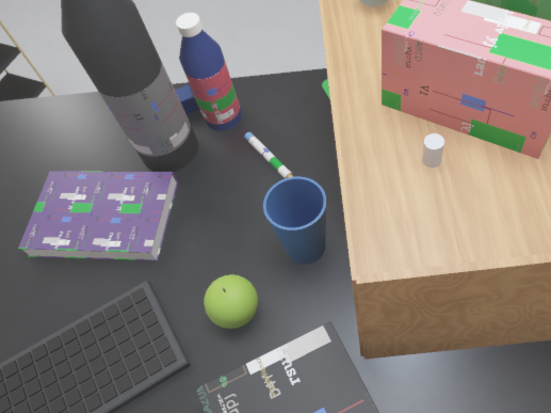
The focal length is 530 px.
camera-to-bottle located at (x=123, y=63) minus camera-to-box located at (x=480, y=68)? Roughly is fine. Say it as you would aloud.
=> Twenty-one centimetres.
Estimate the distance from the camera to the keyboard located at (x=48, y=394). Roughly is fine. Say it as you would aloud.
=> Sixty-two centimetres.
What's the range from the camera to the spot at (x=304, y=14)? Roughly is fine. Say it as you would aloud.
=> Two hundred nineteen centimetres.
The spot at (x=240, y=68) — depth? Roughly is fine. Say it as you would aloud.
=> Two hundred seven centimetres.
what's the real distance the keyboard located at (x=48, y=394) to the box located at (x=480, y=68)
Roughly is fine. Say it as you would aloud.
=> Fifty-eight centimetres.
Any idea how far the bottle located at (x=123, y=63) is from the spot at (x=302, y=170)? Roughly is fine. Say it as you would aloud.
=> Twenty-seven centimetres.
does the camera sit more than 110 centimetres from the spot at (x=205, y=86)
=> No.
